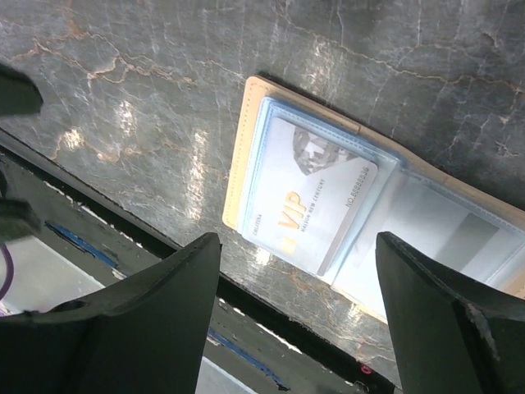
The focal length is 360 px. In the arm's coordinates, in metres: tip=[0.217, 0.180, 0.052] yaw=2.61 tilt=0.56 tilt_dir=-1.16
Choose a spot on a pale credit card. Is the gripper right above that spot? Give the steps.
Pale credit card: at (313, 182)
Going straight down, the gripper lands at: (333, 195)
Gap right in the image ≈ -0.010 m
Gap up in the image ≈ 0.006 m
Image right, in the arm's axes = (cos(yaw), sin(yaw)) = (cos(2.61), sin(2.61)) = (-0.862, 0.507)
Image up, in the arm's axes = (-sin(yaw), cos(yaw)) = (-0.507, -0.862)
Move = gap right * image right + gap up * image up = -0.010 * (-0.862, 0.507) + 0.006 * (-0.507, -0.862) = (0.006, -0.010) m
Goal = tip + move = (0.217, 0.180) + (0.006, -0.010) = (0.223, 0.170) m
Distance to move = sqrt(0.006^2 + (-0.010)^2) = 0.012 m
Lined up (within 0.02 m)? 0.012 < 0.02, so yes
